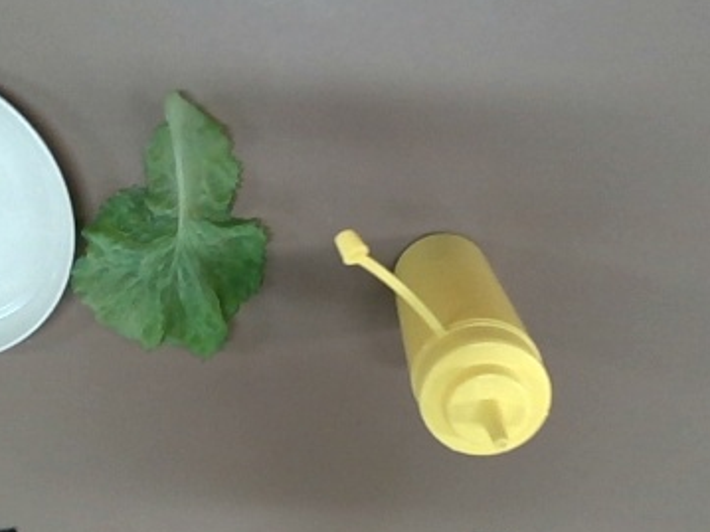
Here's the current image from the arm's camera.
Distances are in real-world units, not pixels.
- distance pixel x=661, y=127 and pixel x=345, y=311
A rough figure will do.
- Roughly 230 mm.
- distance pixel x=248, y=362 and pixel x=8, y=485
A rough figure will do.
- Roughly 214 mm.
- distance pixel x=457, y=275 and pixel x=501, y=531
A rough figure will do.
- Roughly 253 mm.
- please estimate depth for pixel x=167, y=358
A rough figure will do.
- Maybe 530 mm.
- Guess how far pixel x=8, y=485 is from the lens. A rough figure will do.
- The camera is 561 mm from pixel x=8, y=485.
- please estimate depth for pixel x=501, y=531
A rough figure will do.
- Around 583 mm.
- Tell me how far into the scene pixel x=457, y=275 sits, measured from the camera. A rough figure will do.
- Looks like 431 mm.
